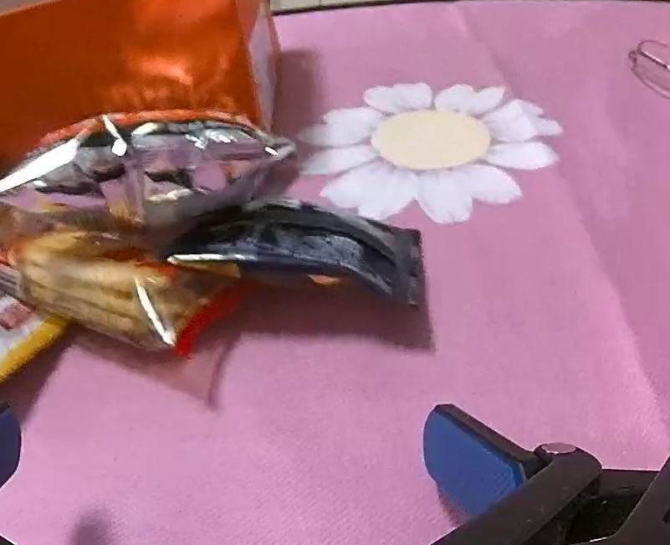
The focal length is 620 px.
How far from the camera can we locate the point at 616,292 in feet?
0.69

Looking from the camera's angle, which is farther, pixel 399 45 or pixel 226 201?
pixel 399 45

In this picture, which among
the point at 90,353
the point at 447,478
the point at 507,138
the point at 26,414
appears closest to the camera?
the point at 447,478

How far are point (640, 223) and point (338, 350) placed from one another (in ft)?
0.46

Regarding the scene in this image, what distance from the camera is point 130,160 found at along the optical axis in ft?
0.64

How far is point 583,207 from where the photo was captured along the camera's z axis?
253mm

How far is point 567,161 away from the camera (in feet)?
0.92

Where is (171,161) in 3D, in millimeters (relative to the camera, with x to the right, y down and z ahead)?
(-52, -36, 194)

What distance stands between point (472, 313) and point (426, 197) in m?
0.07

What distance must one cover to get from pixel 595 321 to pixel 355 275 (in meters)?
0.09

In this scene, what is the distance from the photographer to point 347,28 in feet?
1.48

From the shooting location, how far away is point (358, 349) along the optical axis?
20.3cm

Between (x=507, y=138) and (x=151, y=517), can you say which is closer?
(x=151, y=517)

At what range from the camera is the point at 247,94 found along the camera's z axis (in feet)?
0.92

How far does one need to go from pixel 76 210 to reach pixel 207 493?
105 millimetres

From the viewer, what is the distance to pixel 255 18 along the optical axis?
302 mm

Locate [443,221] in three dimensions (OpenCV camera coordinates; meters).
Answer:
(0.045, -0.020, 0.252)

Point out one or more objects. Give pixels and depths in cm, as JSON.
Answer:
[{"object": "pink table", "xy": [591, 325], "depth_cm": 20.2}]
